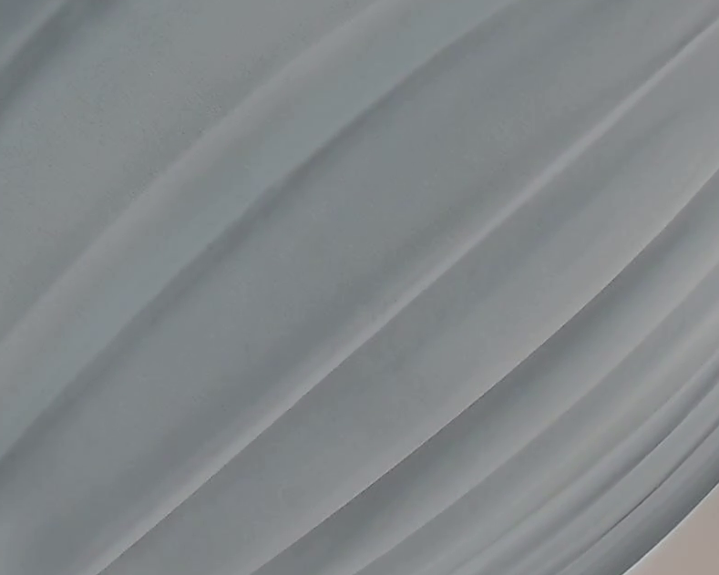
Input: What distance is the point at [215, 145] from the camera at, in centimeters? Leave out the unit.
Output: 28.8
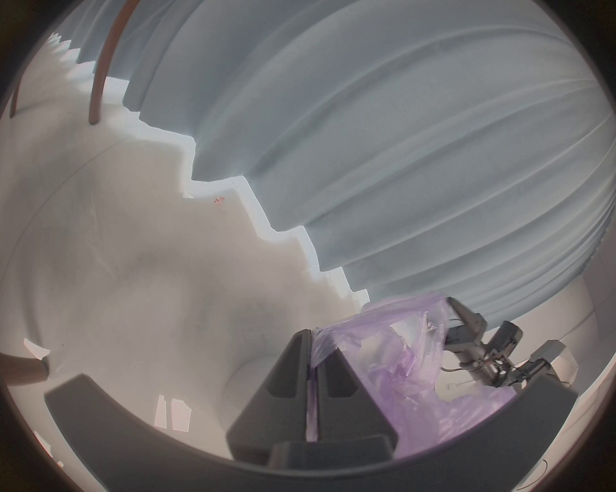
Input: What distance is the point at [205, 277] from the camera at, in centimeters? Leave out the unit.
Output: 25.2
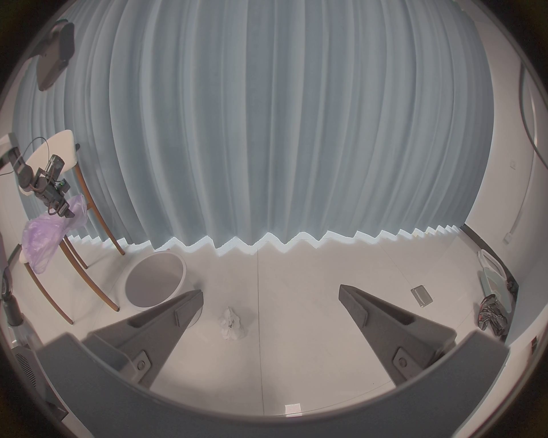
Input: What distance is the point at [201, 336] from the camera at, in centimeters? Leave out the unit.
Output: 40.5
